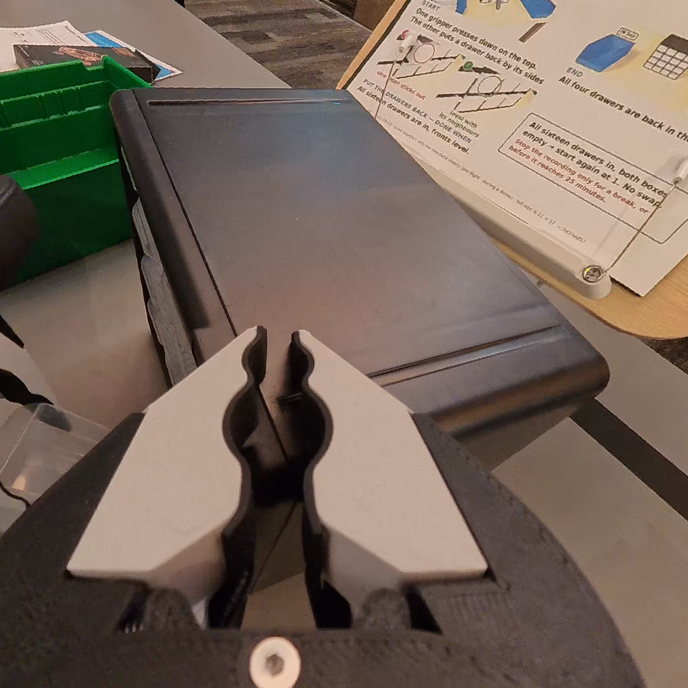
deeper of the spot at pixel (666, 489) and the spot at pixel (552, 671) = spot at pixel (666, 489)
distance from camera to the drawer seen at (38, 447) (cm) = 23.7
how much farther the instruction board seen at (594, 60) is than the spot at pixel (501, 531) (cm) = 26.8
